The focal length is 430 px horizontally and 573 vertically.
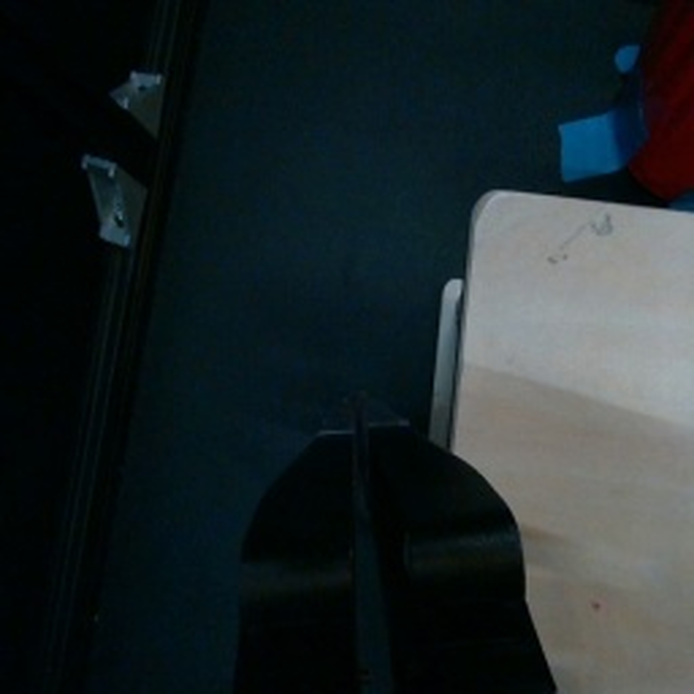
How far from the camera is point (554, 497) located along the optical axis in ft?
0.400

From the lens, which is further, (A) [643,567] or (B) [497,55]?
(B) [497,55]

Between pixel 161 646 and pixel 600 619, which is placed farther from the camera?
pixel 161 646

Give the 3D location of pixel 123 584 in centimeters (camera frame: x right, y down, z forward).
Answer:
(-14.6, 11.6, 27.4)

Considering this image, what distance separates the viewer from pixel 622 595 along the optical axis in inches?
4.64

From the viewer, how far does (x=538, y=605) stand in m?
0.121

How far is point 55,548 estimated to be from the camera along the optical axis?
269 millimetres

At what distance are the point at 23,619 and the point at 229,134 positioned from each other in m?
0.265

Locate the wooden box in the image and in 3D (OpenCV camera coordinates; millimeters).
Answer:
[584, 353], at (69, 1, 123)

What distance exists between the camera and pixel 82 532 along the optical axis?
27.0cm

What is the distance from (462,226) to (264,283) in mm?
126

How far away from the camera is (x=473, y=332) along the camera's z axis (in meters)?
0.128

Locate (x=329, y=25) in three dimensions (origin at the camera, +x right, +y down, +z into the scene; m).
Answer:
(-0.012, -0.159, 0.276)

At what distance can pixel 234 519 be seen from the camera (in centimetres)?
26.5

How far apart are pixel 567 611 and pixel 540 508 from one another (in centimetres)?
2.3

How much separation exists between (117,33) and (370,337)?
216 mm

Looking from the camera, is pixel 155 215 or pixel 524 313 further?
pixel 155 215

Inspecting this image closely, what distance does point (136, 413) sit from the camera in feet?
0.918
